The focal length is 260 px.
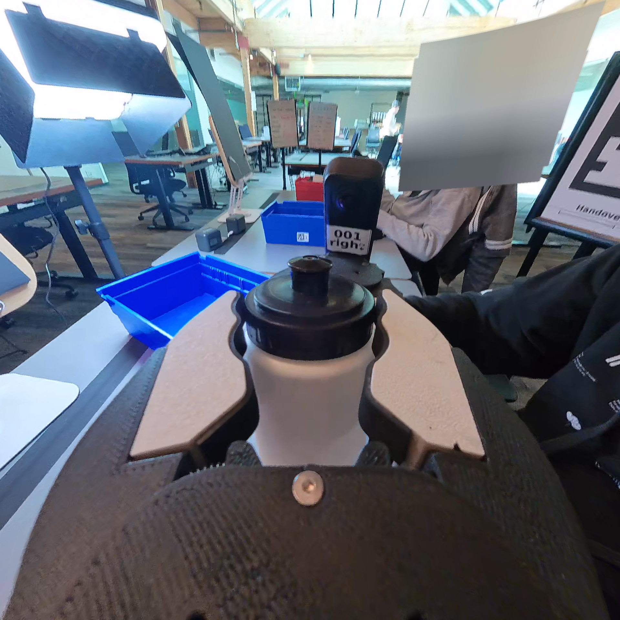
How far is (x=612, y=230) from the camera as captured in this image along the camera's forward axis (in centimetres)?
52.0

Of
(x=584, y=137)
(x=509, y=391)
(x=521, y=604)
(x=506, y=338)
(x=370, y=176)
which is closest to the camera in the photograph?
(x=521, y=604)

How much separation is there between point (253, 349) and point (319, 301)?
1.56 inches

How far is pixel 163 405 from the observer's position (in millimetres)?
69

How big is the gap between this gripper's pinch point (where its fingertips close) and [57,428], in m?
0.44

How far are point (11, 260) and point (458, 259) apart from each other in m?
1.16

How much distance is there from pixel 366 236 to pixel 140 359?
44.9 cm

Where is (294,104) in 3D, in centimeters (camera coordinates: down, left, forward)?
(-167.9, 12.6, 212.8)

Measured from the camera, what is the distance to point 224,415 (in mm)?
67

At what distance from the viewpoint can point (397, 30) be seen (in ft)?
16.22

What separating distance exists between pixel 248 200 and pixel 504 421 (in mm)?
1612

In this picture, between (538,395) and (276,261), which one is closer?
(538,395)

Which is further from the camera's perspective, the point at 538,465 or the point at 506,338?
the point at 506,338

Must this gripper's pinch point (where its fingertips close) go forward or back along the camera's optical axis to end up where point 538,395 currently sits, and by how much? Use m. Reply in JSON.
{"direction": "forward", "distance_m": 0.191}

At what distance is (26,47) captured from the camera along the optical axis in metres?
0.27

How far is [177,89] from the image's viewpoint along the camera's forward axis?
386 millimetres

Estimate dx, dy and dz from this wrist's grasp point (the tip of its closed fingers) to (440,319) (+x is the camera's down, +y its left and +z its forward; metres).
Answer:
(0.023, -0.198, 0.249)

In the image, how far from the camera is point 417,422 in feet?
0.22

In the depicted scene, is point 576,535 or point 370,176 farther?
point 370,176

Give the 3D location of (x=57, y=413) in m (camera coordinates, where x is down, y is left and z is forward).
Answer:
(0.148, 0.360, 0.371)

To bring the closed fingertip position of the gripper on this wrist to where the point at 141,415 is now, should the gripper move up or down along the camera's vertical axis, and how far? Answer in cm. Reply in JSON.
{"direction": "down", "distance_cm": 3.6}

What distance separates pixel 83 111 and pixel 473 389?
0.72 metres

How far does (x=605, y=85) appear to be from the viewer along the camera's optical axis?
487mm

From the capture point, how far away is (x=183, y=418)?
6.6cm

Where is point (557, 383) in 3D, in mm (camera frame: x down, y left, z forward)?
(90, -301, 316)

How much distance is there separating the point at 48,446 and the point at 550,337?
0.67 m

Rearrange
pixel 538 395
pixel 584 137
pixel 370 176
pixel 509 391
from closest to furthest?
pixel 370 176 < pixel 538 395 < pixel 509 391 < pixel 584 137
